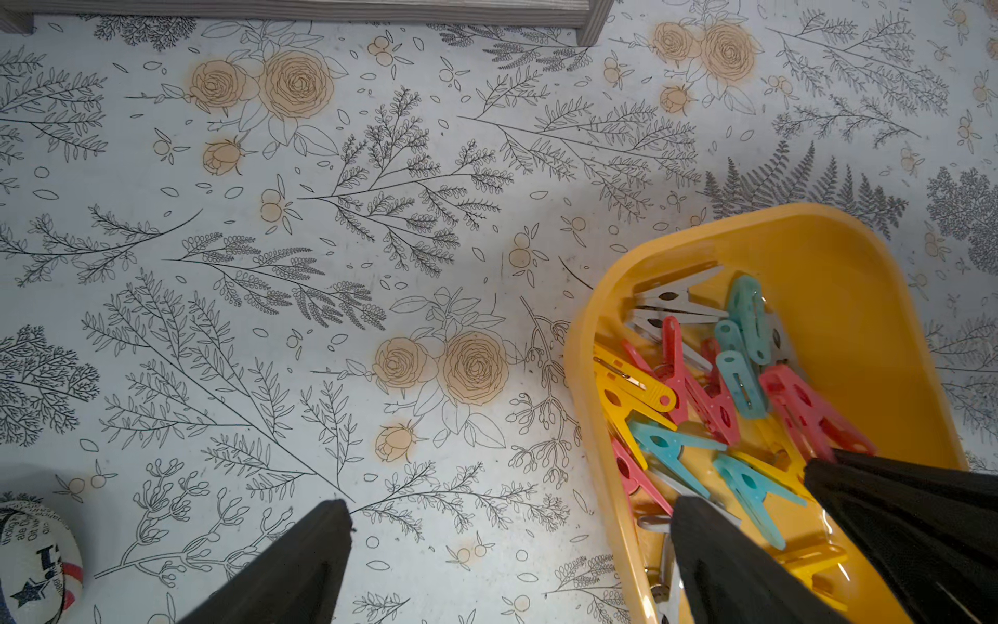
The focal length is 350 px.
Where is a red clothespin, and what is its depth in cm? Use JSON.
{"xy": [812, 421], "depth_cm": 17.9}
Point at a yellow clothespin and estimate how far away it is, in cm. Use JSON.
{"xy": [805, 562], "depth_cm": 20.2}
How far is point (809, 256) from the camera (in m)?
0.19
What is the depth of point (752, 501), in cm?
19.6
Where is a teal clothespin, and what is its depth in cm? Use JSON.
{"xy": [750, 486], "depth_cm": 19.6}
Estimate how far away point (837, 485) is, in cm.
15.6
